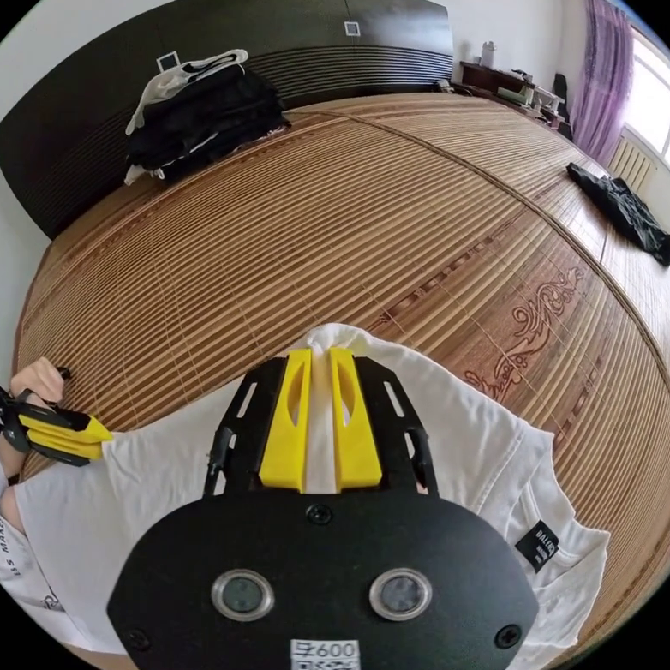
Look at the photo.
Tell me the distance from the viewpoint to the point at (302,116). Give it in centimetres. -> 59.4
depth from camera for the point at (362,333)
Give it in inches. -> 9.1
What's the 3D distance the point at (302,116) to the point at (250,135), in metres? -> 0.258
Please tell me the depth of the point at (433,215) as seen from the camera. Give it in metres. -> 0.319
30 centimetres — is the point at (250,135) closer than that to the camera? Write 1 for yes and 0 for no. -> 0
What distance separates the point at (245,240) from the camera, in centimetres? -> 32.6
